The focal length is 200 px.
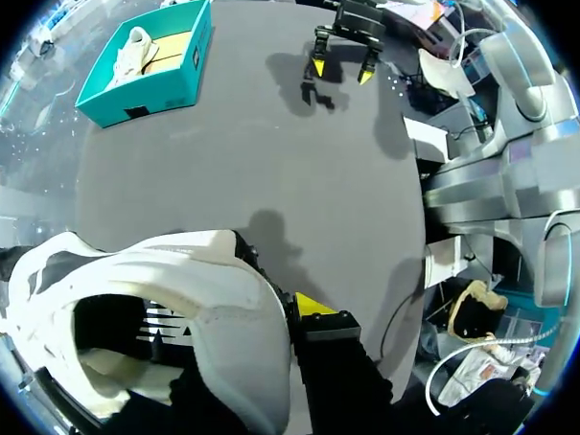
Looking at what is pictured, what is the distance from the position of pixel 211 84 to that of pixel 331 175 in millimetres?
384

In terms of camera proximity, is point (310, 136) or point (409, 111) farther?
point (409, 111)

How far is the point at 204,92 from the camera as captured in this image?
405mm

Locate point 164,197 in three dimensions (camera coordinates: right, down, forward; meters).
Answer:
(-0.268, -0.043, 0.373)

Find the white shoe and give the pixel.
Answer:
[191, 298]

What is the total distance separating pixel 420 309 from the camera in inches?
19.08

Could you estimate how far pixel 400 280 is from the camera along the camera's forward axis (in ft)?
1.552

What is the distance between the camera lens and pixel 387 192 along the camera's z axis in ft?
1.585

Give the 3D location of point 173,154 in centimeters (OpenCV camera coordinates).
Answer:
(-25.9, -14.1, 38.2)

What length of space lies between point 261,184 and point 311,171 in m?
0.115

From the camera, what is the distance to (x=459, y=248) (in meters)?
0.823

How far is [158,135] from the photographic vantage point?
37.6cm

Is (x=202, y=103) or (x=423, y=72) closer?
(x=202, y=103)

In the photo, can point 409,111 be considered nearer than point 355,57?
No

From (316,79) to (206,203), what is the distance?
0.442 metres

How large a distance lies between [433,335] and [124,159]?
1731 mm

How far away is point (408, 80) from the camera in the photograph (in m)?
1.567

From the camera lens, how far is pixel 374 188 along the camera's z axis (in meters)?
0.475
